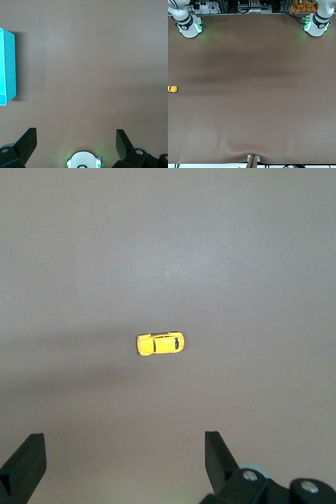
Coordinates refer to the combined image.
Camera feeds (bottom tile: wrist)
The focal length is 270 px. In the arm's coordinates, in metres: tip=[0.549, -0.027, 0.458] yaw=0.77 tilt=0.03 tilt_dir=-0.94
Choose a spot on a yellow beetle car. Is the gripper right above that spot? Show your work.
Yellow beetle car: pixel (160, 343)
Going straight down, the gripper lands at: (139, 332)
Error right in the picture: about 0.048 m
Error up in the picture: about -0.023 m
Picture right, in the arm's axes = (cos(yaw), sin(yaw)) = (cos(0.77), sin(0.77)) = (0.718, 0.696)
Picture up, in the arm's axes = (-sin(yaw), cos(yaw)) = (-0.696, 0.718)
Move = error right * picture right + error up * picture up = 0.048 * (0.718, 0.696) + (-0.023) * (-0.696, 0.718) = (0.050, 0.017) m
New position = tip + move = (0.549, -0.027) + (0.050, 0.017) = (0.599, -0.010) m
Length of the move = sqrt(0.050^2 + 0.017^2) = 0.053 m
Lined up (within 0.02 m)? 0.053 >= 0.02, so no
